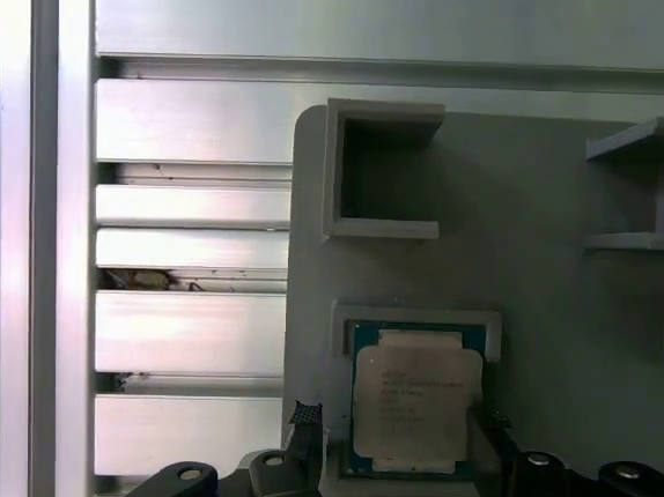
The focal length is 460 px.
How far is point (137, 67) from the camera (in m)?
0.173
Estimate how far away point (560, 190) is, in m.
0.167
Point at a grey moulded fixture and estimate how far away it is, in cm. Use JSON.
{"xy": [373, 138], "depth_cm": 15.2}
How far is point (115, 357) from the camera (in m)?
0.173
